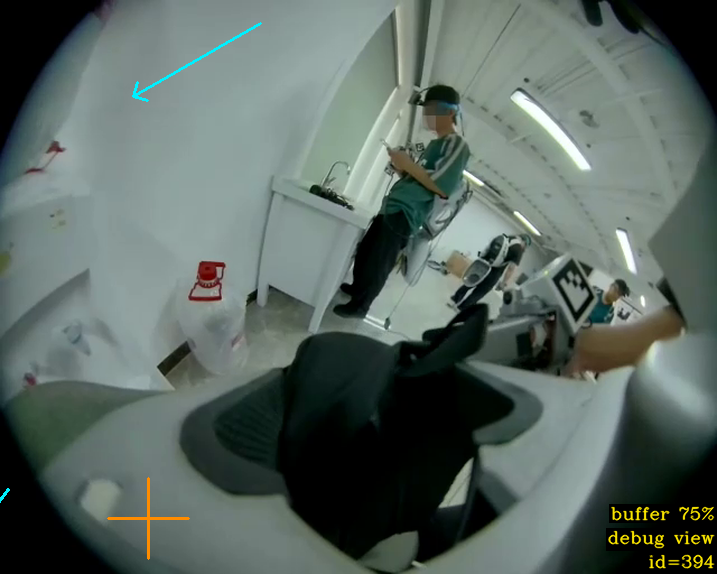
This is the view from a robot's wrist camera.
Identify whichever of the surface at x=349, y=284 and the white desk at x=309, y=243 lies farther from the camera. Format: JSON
{"estimate": "surface at x=349, y=284"}
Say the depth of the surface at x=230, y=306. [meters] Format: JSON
{"estimate_m": 0.52}
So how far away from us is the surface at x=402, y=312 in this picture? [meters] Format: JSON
{"estimate_m": 1.89}
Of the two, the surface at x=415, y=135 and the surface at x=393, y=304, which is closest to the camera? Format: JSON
{"estimate": "surface at x=393, y=304"}
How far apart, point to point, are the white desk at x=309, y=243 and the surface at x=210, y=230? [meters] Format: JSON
{"estimate_m": 0.46}
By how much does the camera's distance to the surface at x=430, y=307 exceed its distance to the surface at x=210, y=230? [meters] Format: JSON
{"estimate_m": 1.75}
